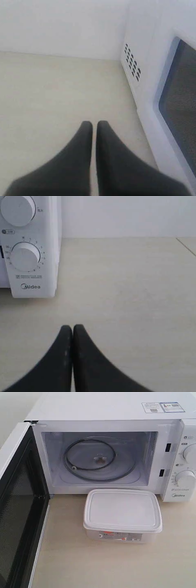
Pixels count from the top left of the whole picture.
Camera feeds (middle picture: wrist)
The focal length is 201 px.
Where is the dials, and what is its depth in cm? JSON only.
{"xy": [25, 257], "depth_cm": 31.9}
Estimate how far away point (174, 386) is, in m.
0.267
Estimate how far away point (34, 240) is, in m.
0.315
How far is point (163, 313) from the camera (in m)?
0.379
